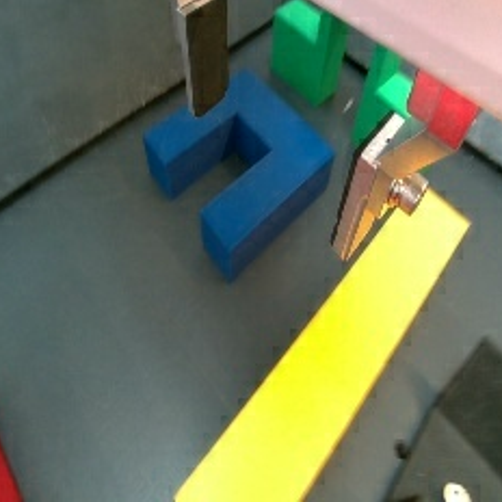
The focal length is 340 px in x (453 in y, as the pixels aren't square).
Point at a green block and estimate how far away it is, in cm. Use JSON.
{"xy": [308, 42], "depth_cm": 28.6}
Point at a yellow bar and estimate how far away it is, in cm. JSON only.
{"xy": [282, 442], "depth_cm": 14.9}
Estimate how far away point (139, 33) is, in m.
0.288
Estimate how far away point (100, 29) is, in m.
0.271
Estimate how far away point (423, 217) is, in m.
0.211
